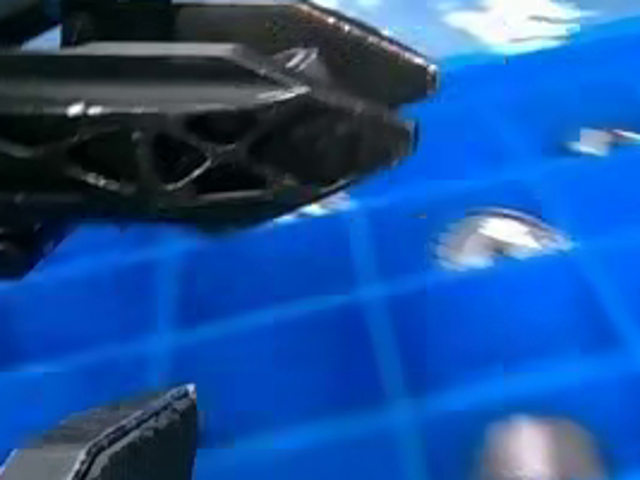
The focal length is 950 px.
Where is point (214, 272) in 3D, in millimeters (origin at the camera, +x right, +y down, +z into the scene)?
(-30, 10, 277)

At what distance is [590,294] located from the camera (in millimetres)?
233

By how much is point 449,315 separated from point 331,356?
32mm

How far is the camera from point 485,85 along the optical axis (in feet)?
1.06

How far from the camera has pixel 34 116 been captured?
0.15m

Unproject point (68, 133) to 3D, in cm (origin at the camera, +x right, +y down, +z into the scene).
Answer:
(-3.9, -1.6, 15.4)

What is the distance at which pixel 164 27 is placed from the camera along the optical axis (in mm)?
193

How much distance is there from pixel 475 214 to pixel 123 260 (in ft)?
0.34

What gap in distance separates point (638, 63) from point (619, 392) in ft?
0.54

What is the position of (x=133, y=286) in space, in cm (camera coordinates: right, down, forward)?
(-5.3, 1.4, 27.5)

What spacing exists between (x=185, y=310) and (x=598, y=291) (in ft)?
0.37

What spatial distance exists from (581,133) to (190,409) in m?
0.26

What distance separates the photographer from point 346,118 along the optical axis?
0.15m

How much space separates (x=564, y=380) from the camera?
0.20 meters

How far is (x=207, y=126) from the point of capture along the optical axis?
15.2cm

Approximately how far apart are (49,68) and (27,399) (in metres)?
0.11

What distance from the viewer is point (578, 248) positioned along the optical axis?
0.24 metres

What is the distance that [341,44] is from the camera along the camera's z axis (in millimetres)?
189
